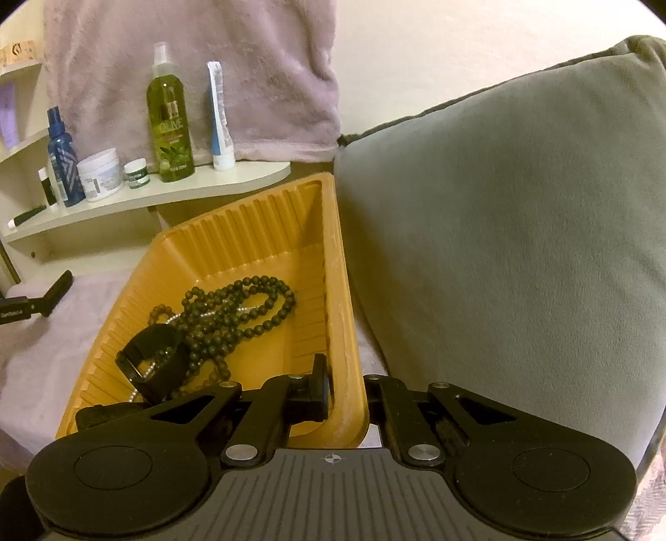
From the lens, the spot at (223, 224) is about 28.2 cm away.
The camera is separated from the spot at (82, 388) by 14.3 cm.
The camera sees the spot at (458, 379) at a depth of 18.4 cm.
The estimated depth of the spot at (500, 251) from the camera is 15.5 cm.
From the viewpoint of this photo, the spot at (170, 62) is 25.5 cm away.
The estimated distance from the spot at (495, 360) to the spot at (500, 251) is 6.4 cm.
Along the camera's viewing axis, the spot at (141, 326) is 22.1 cm out.
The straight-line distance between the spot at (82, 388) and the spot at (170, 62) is 34.6 cm.
